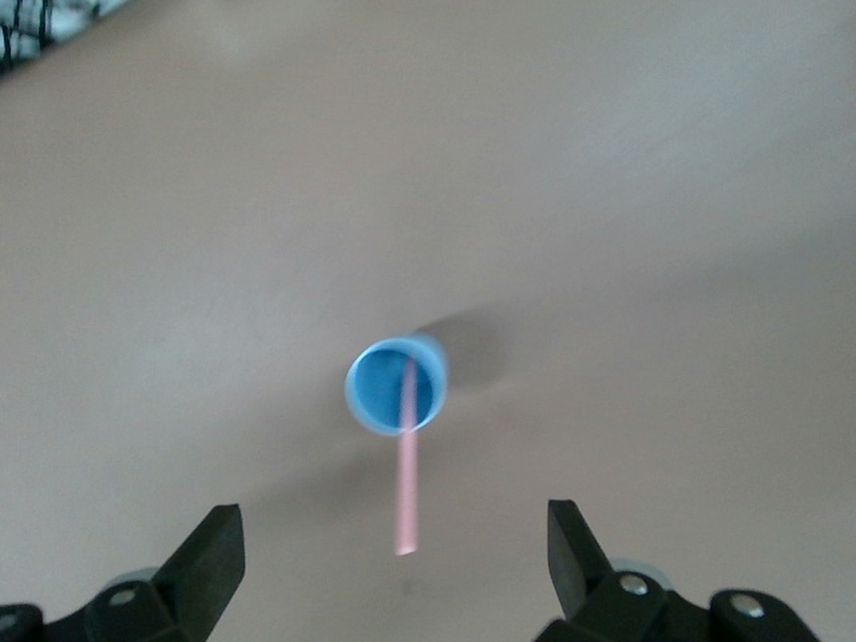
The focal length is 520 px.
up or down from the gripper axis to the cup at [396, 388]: down
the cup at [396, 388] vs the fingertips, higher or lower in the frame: higher
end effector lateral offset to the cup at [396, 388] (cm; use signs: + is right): -2
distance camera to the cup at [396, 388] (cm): 50
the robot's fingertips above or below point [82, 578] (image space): above
